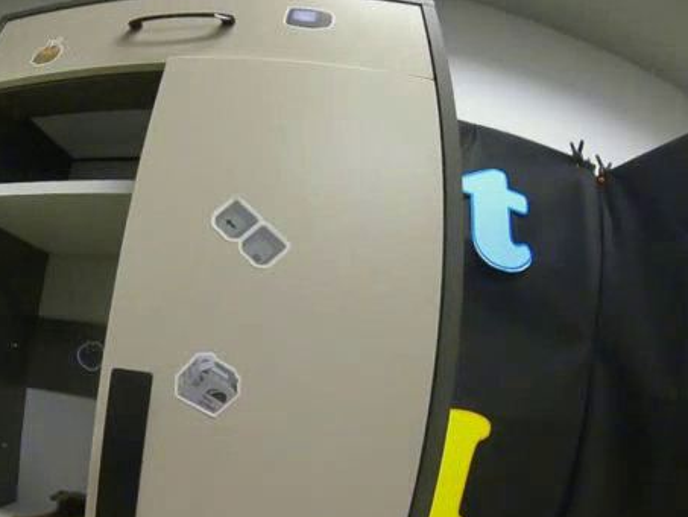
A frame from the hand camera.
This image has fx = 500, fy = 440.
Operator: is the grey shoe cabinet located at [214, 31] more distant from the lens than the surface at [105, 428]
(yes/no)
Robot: yes
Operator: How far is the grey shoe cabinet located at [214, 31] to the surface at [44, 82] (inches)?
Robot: 8.4
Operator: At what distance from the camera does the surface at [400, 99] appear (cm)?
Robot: 43.1
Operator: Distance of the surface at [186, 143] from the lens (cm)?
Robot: 40.1
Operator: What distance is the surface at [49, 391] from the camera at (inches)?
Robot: 23.6
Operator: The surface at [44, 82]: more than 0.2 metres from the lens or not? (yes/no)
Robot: yes
